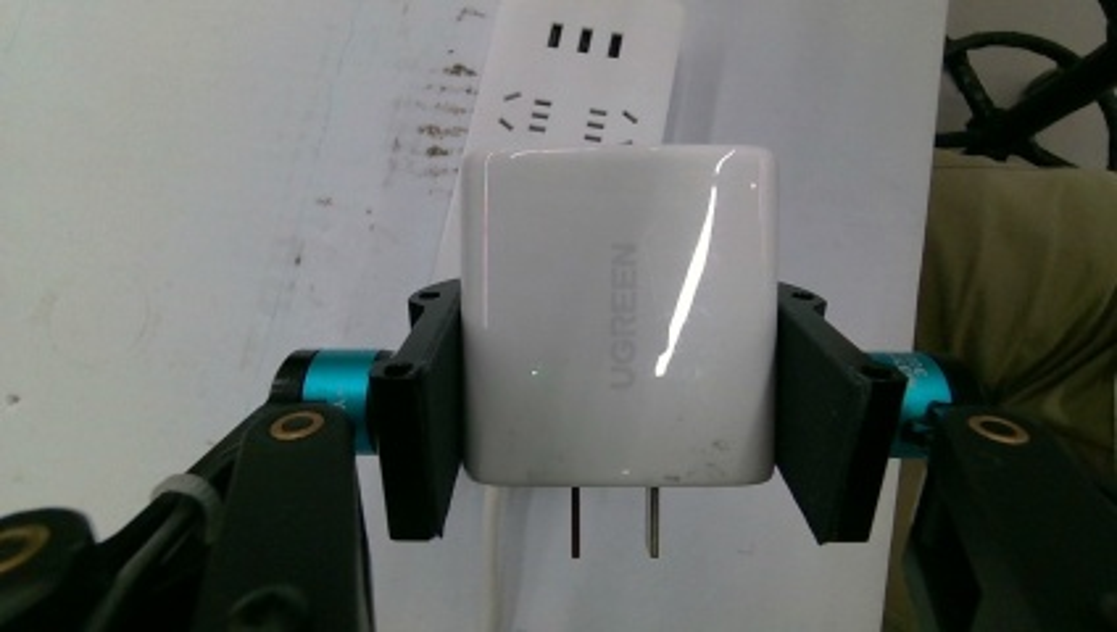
Prompt: What width must the gripper clear to close on the UGREEN charger at 617,235?
Options: 10.1 centimetres | 7.2 centimetres | 14.2 centimetres | 5.1 centimetres
Response: 5.1 centimetres

Prompt: Work out how far the power strip at 583,53 is from the camera's viewpoint.
Options: 5.6 centimetres | 26.0 centimetres | 15.6 centimetres | 9.3 centimetres
Response: 26.0 centimetres

